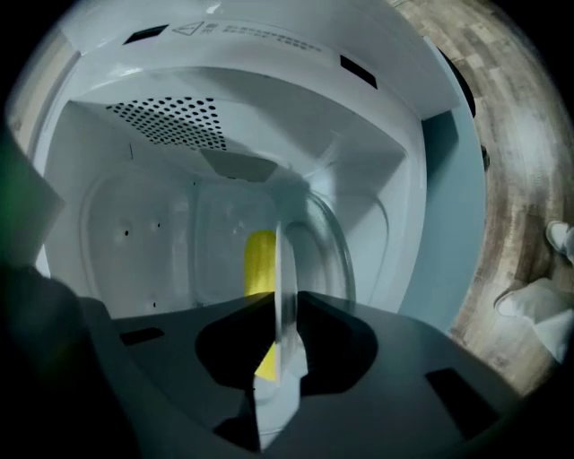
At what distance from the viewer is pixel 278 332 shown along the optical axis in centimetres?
8.6

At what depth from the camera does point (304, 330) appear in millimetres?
85

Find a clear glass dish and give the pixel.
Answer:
(316, 261)

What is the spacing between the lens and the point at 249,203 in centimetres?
22.2

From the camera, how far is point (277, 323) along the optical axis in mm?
88

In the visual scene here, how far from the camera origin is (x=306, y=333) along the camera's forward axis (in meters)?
0.082

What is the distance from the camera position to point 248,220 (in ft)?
0.733
